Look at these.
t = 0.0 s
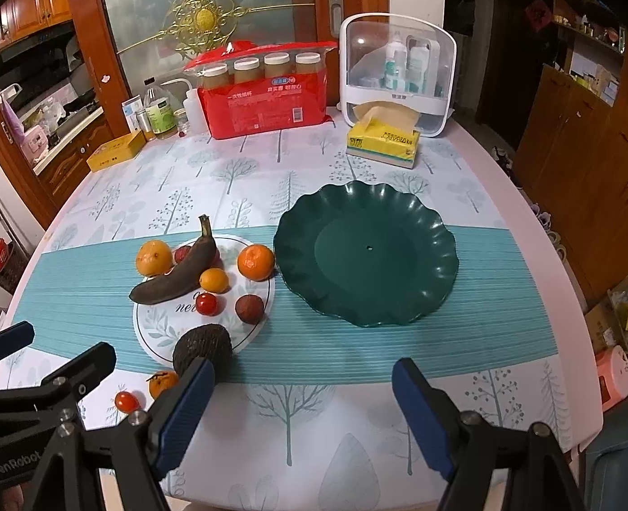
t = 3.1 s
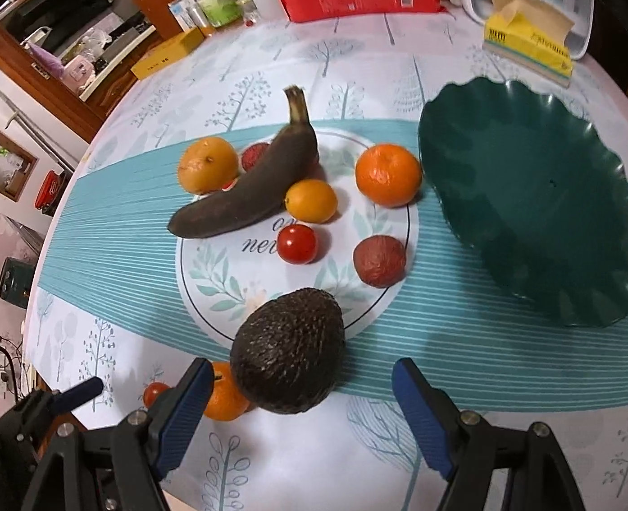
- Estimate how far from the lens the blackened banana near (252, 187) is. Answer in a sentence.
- The camera is 18 cm from the blackened banana near (252, 187).
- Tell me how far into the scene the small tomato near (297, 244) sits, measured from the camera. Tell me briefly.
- About 17 cm.
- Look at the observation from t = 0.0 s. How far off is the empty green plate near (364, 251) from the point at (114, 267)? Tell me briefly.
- 39 cm or so.
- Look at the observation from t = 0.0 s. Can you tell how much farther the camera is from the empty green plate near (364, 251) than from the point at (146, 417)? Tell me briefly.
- Close to 29 cm.
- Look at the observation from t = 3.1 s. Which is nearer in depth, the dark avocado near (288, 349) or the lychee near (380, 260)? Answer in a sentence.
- The dark avocado is nearer the lens.
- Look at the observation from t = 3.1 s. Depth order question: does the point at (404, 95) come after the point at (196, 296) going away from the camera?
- yes
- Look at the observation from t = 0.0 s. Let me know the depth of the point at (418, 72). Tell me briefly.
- Around 51 cm.
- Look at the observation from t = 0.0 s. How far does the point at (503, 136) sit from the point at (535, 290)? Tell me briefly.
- Around 283 cm.
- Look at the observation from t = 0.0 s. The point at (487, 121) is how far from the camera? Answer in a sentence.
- It's roughly 243 cm from the lens.
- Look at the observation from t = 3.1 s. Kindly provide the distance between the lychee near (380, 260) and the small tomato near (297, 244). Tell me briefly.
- 5 cm or so.
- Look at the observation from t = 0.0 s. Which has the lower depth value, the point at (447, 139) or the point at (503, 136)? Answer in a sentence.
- The point at (447, 139) sits closer.
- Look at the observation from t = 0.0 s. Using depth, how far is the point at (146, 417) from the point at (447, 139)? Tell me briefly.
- 74 cm or so.
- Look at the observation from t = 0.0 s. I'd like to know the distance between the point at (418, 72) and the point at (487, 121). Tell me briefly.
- approx 284 cm
